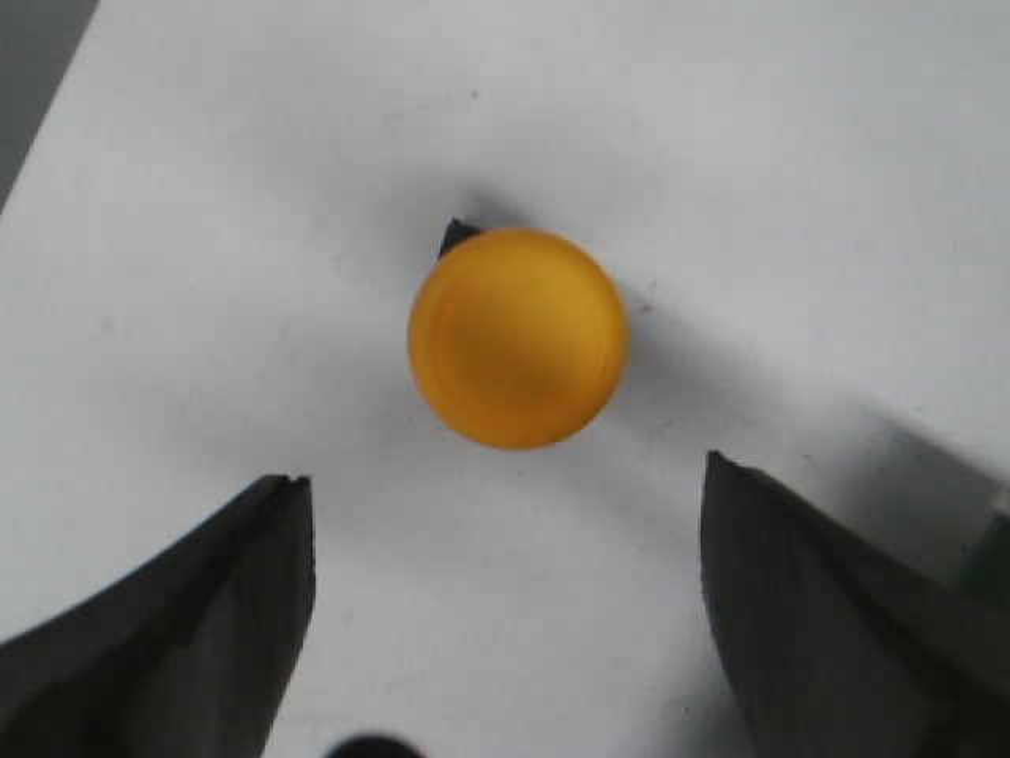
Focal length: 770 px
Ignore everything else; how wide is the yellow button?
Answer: ~38 millimeters
